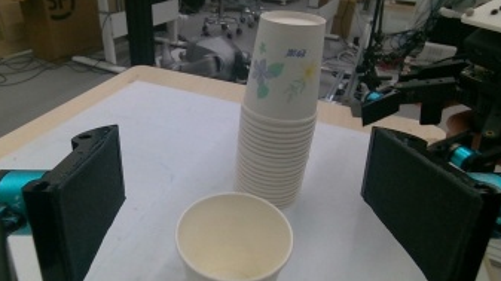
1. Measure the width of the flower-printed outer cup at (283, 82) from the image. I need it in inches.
Something like 2.2 inches.
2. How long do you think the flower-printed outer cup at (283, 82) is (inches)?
It comes to about 3.4 inches.
